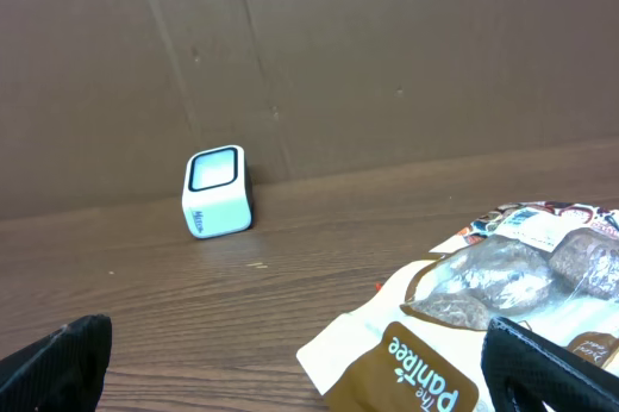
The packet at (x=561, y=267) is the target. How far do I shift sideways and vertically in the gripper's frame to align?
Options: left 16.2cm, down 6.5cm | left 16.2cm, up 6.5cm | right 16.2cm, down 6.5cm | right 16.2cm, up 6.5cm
right 16.2cm, down 6.5cm
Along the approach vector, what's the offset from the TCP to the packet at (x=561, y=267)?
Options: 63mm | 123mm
123mm
